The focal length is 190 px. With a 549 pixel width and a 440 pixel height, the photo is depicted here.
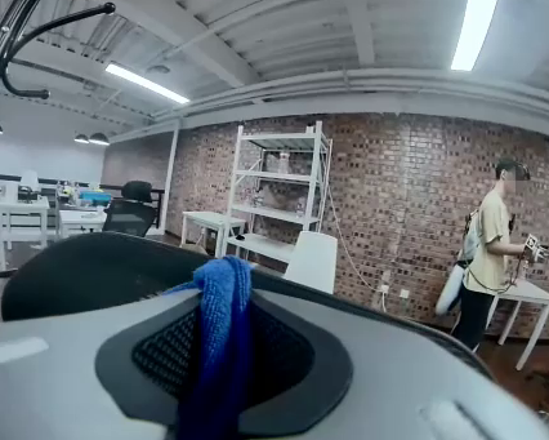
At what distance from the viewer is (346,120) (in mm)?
2340

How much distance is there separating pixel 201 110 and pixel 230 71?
1.659 meters

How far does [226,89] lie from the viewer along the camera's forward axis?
2.795m

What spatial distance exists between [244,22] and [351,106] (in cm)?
162.8

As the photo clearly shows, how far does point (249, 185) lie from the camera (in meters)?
2.929

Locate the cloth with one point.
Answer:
(218, 372)

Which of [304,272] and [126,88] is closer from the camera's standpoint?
[304,272]

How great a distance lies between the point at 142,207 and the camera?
54.70 inches

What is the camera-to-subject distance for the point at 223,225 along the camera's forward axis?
2.556 metres

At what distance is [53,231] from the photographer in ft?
6.240

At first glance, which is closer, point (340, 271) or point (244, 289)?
point (244, 289)

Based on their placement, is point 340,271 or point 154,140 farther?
point 154,140

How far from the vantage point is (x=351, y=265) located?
7.998 feet

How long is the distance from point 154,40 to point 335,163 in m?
2.889

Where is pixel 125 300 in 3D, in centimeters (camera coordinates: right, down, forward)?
(-9.2, 5.5, 9.9)

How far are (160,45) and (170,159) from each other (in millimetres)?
2486

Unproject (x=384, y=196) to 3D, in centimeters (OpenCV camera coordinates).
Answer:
(130.6, -24.2, 224.0)

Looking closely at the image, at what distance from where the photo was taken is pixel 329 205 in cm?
251.5
